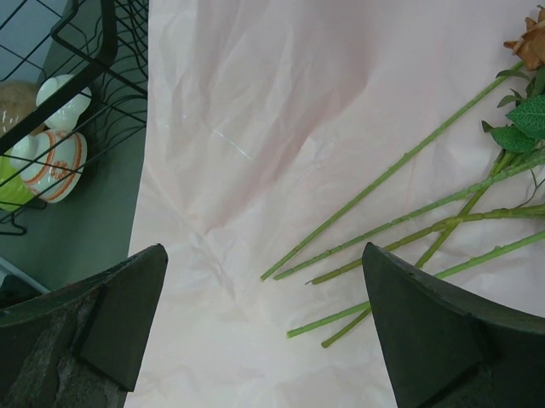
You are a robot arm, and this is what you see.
Q: With respect to the white vase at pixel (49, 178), does a rightward slide of the gripper in the camera image move it away from it or toward it?
A: Away from it
Q: Is the white vase's pixel x-coordinate less than half the image width?
A: Yes
